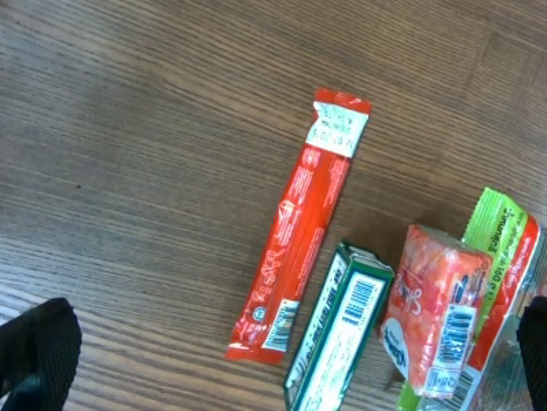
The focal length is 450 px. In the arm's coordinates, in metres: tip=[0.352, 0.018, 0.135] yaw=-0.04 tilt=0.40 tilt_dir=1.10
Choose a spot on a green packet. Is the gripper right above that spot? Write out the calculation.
Green packet: at (353, 293)
Spot straight below the gripper: (251, 200)
Gap right in the picture: about 0.049 m
Gap up in the picture: about -0.042 m
Picture right, in the arm's axes = (cos(yaw), sin(yaw)) = (cos(-0.04), sin(-0.04)) = (0.999, -0.040)
Picture up, in the arm's axes = (-sin(yaw), cos(yaw)) = (0.040, 0.999)
Move = gap right * picture right + gap up * picture up = 0.049 * (0.999, -0.040) + (-0.042) * (0.040, 0.999) = (0.047, -0.044) m
New position = tip + move = (0.352, 0.018) + (0.047, -0.044) = (0.399, -0.026) m
Distance to move = sqrt(0.047^2 + (-0.044)^2) = 0.064 m
Lined up (within 0.02 m)? 0.064 >= 0.02, so no
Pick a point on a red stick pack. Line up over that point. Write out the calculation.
Red stick pack: at (263, 327)
Spot straight below the gripper: (251, 200)
Gap right in the picture: about 0.006 m
Gap up in the picture: about -0.069 m
Picture right, in the arm's axes = (cos(yaw), sin(yaw)) = (cos(-0.04), sin(-0.04)) = (0.999, -0.040)
Picture up, in the arm's axes = (-sin(yaw), cos(yaw)) = (0.040, 0.999)
Move = gap right * picture right + gap up * picture up = 0.006 * (0.999, -0.040) + (-0.069) * (0.040, 0.999) = (0.003, -0.069) m
New position = tip + move = (0.352, 0.018) + (0.003, -0.069) = (0.355, -0.051) m
Distance to move = sqrt(0.003^2 + (-0.069)^2) = 0.069 m
Lined up to begin with (within 0.02 m)? 0.069 >= 0.02, so no
